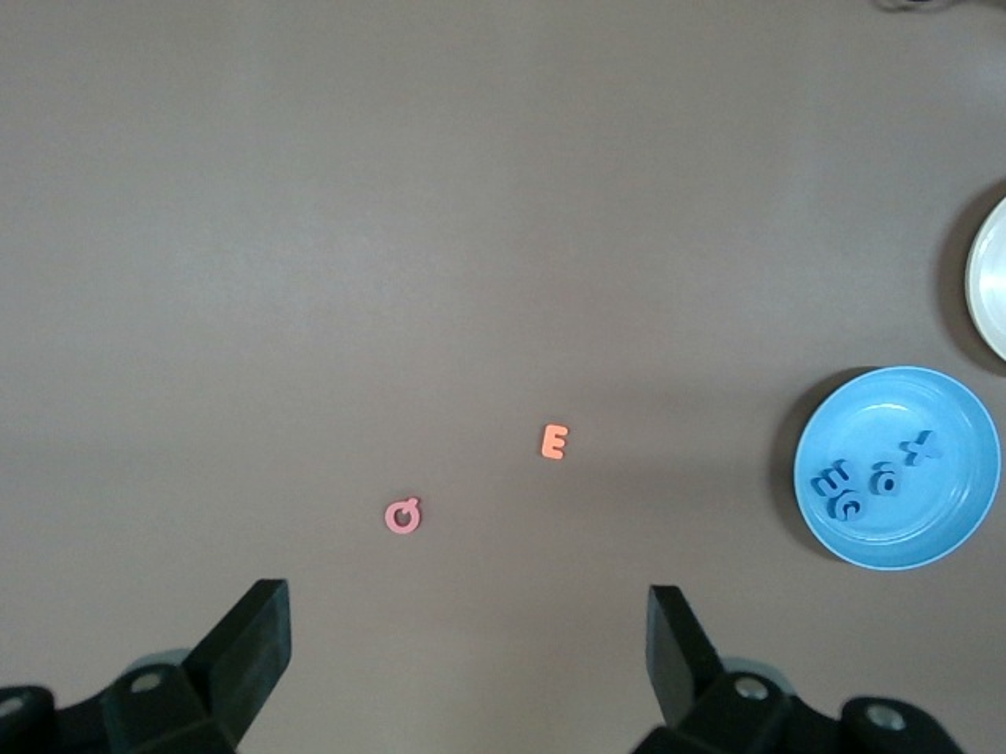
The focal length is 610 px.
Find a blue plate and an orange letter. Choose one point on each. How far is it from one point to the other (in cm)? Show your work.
Blue plate: at (899, 462), depth ≈ 58.9 cm
Orange letter: at (554, 443), depth ≈ 58.2 cm
Difference in the image plane ≈ 33.8 cm
Depth difference = 58.9 - 58.2 = 0.7 cm
Distance = √(difference in the image plane² + depth difference²) = √(33.8² + 0.7²) = 33.8 cm
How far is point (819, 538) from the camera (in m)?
0.572
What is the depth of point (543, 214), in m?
0.568
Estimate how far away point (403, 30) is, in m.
0.549
